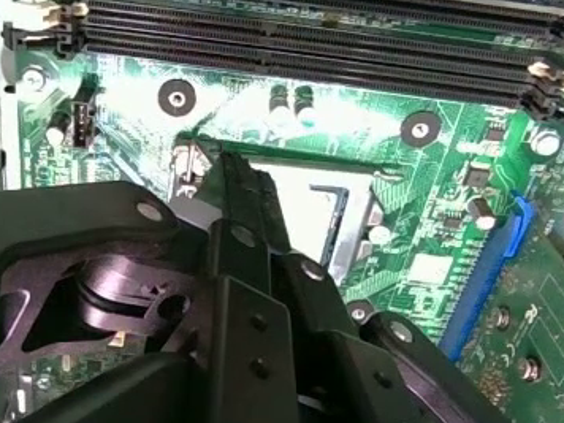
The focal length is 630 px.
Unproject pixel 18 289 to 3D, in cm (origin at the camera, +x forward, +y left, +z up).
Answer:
(8.7, 3.8, -1.1)

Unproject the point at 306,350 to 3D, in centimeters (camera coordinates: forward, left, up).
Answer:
(10.6, -0.4, -2.3)

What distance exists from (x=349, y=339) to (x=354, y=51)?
4.09 inches

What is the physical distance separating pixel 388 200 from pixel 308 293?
0.337ft

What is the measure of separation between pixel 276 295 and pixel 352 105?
0.302 feet

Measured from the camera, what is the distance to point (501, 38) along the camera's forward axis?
18.8 centimetres

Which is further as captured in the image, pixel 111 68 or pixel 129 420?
pixel 111 68

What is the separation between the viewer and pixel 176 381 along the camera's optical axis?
0.08 metres

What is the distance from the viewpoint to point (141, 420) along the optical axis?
0.07 metres

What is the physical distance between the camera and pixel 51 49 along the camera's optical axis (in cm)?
16.9

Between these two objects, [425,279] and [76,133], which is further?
[425,279]

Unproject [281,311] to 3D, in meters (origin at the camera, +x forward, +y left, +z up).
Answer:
(0.100, 0.000, -0.016)

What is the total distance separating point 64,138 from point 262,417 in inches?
5.37

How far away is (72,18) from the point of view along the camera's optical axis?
0.541ft

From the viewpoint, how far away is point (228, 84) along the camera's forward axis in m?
0.19

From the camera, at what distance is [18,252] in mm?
82

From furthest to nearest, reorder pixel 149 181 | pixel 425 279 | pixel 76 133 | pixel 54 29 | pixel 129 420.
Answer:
pixel 425 279
pixel 149 181
pixel 76 133
pixel 54 29
pixel 129 420

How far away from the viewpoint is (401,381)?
0.10m

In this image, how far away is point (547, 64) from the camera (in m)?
0.18

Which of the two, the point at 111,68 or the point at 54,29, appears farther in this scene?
the point at 111,68

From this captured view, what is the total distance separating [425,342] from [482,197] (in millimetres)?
102

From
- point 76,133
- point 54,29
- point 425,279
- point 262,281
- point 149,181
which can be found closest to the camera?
point 262,281

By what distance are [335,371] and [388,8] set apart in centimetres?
11.4
